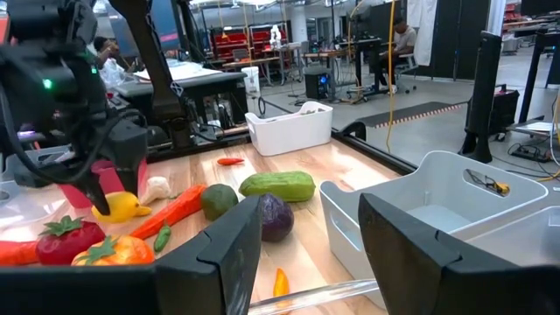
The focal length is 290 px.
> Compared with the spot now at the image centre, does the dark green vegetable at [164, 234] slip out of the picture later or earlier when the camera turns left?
Later
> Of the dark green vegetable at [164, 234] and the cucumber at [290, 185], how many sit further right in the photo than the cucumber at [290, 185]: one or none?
None
